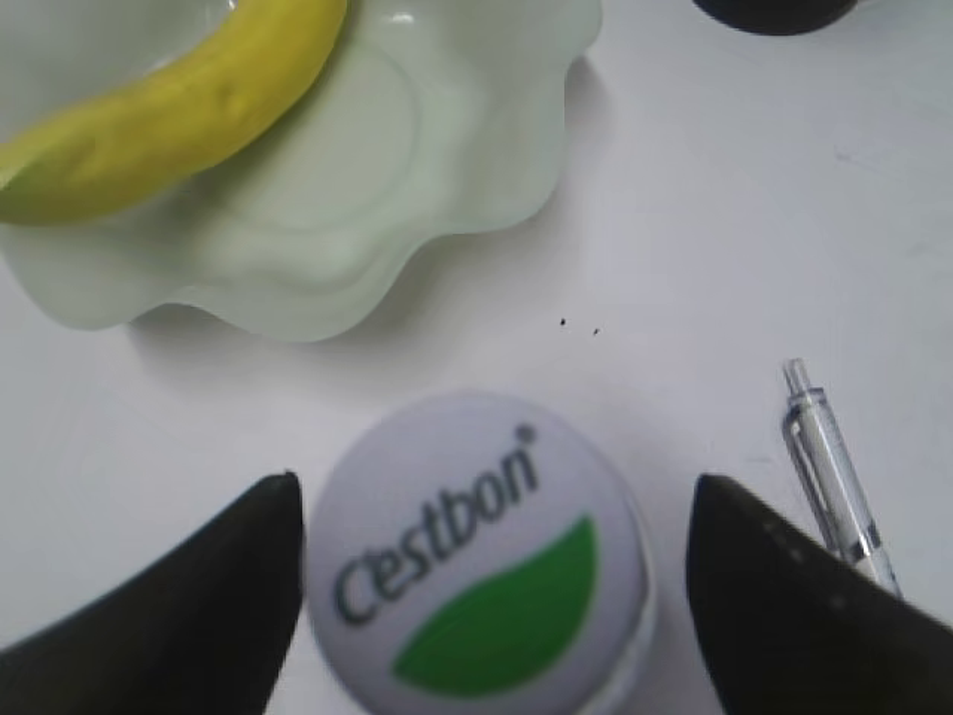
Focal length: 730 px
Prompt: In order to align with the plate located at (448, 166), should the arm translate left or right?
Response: Pretty sure it's left.

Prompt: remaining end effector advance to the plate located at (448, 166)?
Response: Close to 18.0 cm.

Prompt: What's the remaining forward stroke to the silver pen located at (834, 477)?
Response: That'd be 10.5 cm.

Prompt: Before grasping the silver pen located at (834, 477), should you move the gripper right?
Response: yes

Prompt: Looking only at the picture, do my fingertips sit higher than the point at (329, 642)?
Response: Yes.

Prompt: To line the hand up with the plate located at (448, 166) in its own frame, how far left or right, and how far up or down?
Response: Shift 1.4 cm left and 3.4 cm up.

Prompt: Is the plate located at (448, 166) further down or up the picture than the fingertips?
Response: The plate located at (448, 166) is further up in the picture.

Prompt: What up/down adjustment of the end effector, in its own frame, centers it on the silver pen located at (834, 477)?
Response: The gripper should go 5.3 cm down.

